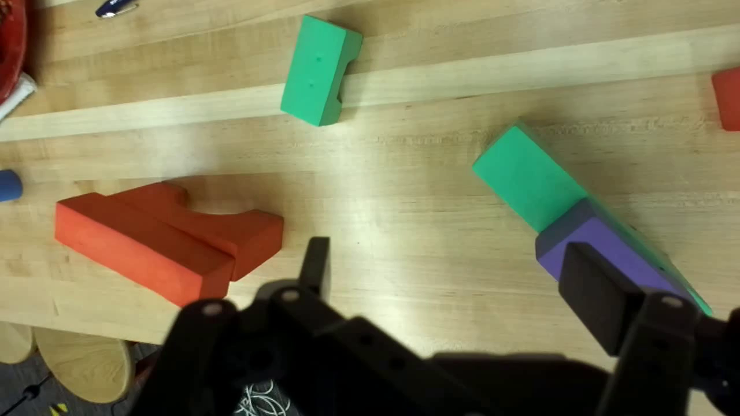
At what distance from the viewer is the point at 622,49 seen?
0.944ft

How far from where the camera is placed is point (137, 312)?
514mm

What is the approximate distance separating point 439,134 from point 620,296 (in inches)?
9.18

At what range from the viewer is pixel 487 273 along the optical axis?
356 mm

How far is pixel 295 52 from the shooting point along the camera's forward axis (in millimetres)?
322

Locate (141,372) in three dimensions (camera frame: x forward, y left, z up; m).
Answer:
(1.117, 0.602, -0.433)

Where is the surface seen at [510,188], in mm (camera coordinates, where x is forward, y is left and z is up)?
(260, -86, 12)

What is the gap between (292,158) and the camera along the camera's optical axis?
1.283 feet

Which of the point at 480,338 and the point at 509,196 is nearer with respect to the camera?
the point at 509,196

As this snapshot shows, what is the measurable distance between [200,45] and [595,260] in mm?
377

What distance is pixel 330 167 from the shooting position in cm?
38.0

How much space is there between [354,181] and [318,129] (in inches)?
2.19

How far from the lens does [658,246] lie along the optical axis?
308 millimetres

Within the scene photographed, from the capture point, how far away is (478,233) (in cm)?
35.0

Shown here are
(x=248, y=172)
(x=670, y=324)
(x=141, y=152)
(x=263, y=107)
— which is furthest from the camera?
(x=141, y=152)

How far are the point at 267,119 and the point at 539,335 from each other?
302 mm

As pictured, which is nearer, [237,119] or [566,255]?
[566,255]

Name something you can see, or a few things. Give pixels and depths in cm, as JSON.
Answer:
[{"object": "green arch", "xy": [528, 179], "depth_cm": 25.5}, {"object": "purple block", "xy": [620, 253], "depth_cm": 21.2}, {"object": "counter", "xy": [404, 167], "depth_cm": 35.8}]
